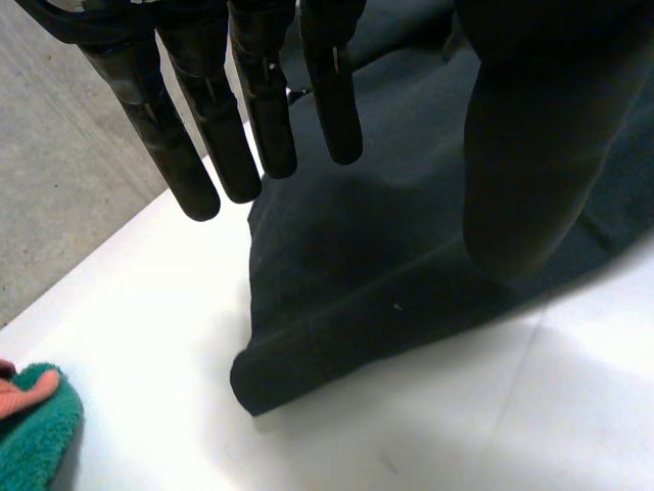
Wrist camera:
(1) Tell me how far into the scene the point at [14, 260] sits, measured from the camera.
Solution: about 469 millimetres
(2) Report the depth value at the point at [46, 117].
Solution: about 480 millimetres
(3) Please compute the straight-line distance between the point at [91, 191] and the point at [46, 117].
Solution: about 99 millimetres
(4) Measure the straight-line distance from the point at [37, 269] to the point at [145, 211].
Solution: about 143 millimetres
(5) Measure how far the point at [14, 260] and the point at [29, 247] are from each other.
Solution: about 21 millimetres
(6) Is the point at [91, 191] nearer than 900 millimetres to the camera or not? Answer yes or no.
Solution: yes
